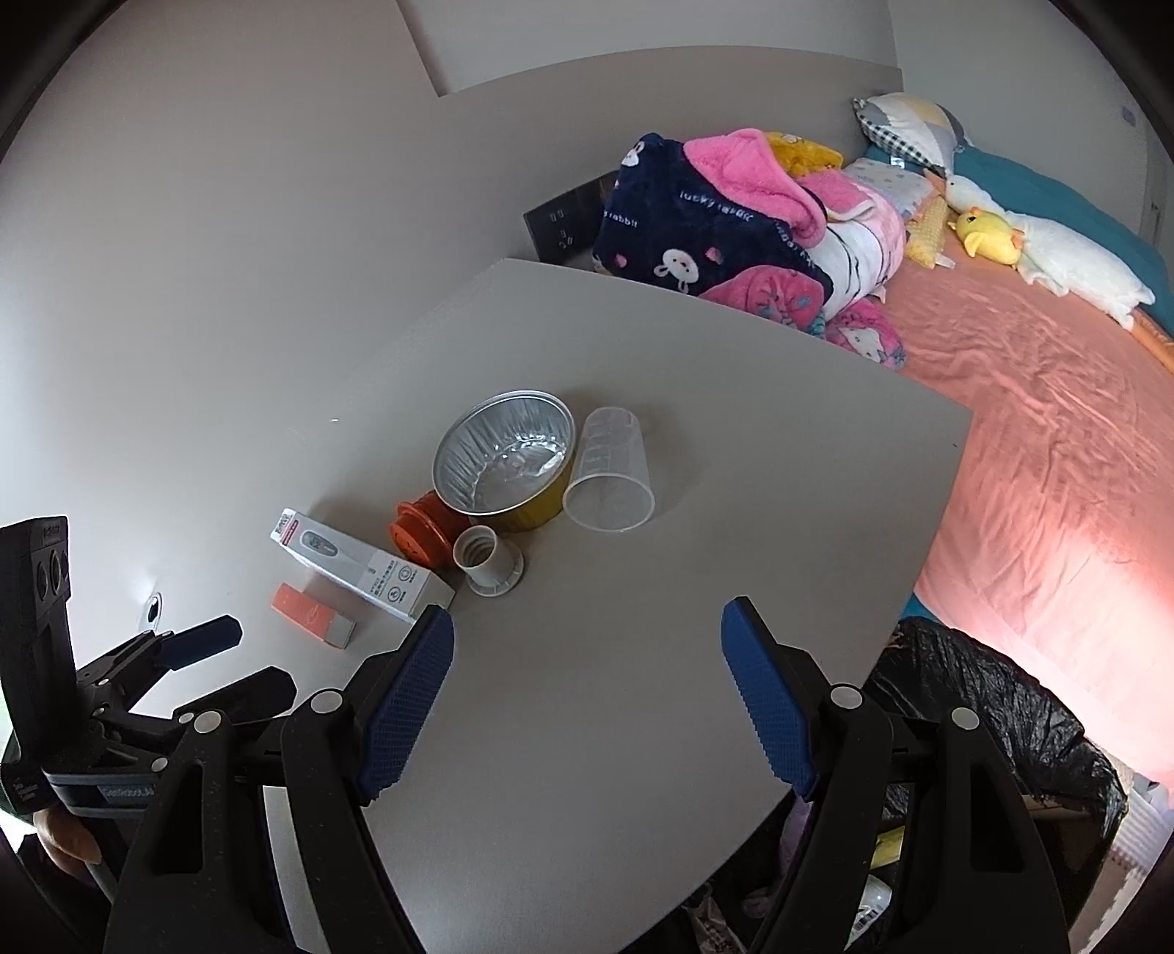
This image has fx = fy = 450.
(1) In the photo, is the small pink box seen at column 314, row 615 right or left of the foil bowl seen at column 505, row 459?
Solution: left
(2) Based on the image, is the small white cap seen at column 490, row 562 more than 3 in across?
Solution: no
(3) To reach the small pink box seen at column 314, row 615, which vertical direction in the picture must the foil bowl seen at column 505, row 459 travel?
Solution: down
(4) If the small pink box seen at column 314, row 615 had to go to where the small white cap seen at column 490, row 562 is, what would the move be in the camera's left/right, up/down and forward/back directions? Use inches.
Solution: right by 4, up by 2, back by 1
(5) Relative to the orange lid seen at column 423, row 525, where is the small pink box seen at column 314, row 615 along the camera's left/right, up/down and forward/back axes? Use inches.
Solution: left by 3, down by 2, forward by 0
